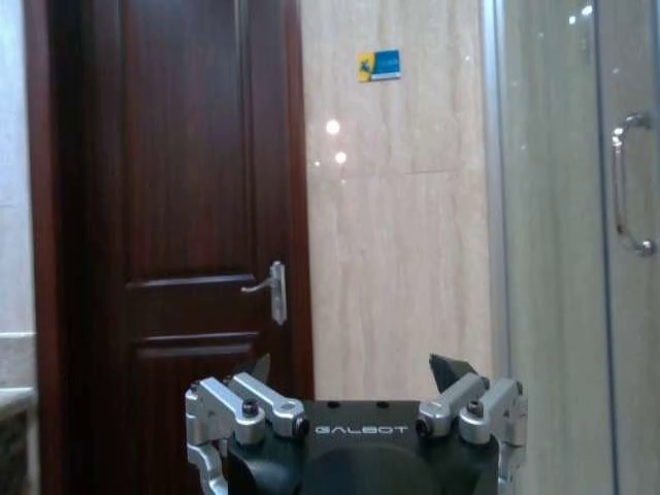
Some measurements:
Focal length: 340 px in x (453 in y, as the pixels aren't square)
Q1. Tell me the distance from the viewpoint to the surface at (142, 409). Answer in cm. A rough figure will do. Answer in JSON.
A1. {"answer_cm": 105}

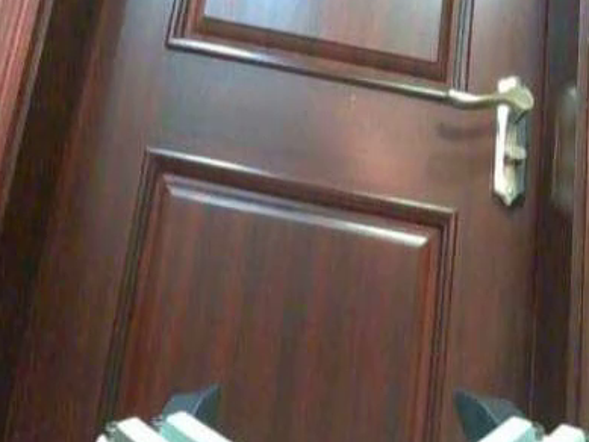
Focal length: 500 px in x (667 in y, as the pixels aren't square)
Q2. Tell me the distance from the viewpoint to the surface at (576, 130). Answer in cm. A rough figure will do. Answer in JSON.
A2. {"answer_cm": 60}

